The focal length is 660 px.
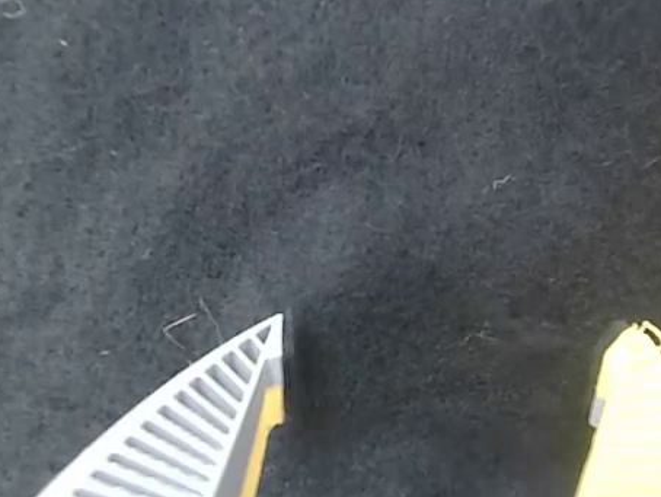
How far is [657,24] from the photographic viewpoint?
0.386ft

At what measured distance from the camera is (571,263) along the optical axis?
12.4 centimetres

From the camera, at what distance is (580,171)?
121 millimetres

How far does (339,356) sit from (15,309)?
6.1cm

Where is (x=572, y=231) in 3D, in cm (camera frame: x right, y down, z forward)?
(4.5, -0.3, 12.3)

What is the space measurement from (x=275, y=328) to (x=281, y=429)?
0.073ft

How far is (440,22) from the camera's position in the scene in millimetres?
117

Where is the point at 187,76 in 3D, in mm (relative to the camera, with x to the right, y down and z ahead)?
(-26, -31, 118)

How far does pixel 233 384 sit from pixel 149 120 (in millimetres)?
50

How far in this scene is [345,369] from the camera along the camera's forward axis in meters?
0.126

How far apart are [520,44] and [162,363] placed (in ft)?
0.288

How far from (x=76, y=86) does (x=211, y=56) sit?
0.025m

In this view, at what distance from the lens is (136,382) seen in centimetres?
12.6

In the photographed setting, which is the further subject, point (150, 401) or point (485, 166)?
point (485, 166)

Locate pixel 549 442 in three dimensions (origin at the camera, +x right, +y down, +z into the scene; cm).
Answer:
(4.2, 3.7, 12.8)

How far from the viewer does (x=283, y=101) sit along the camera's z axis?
119 millimetres

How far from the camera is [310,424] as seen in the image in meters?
0.128

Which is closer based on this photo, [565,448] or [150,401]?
[150,401]

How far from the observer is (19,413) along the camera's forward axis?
0.127 m

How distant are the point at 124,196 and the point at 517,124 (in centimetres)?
7.3
